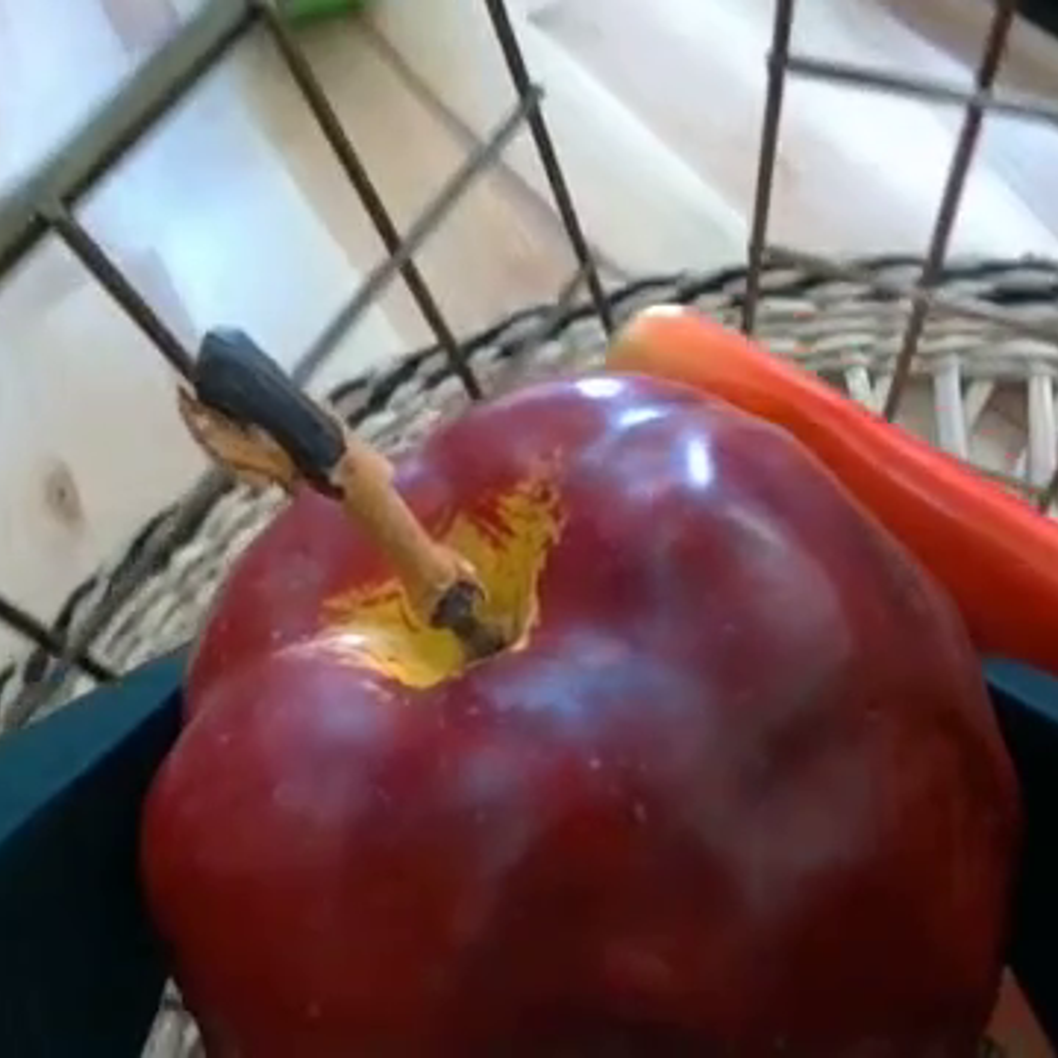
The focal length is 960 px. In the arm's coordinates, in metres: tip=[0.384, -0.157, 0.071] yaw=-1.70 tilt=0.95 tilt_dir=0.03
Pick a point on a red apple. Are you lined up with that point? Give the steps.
Red apple: at (571, 768)
Where the gripper would land if it went straight down: (600, 692)
Error right in the image ≈ 0.002 m
Error up in the image ≈ -0.023 m
Image right, in the arm's axes = (cos(yaw), sin(yaw)) = (cos(-1.70), sin(-1.70)) = (-0.129, -0.992)
Image up, in the arm's axes = (-sin(yaw), cos(yaw)) = (0.992, -0.129)
Move = error right × image right + error up × image up = 0.002 × (-0.129, -0.992) + (-0.023) × (0.992, -0.129) = (-0.023, 0.001) m
Target = tip + move = (0.384, -0.157) + (-0.023, 0.001) = (0.361, -0.156) m
Length of the move = √((-0.023)² + 0.001²) = 0.023 m
Lined up (within 0.02 m)? 0.023 ≥ 0.02, so no
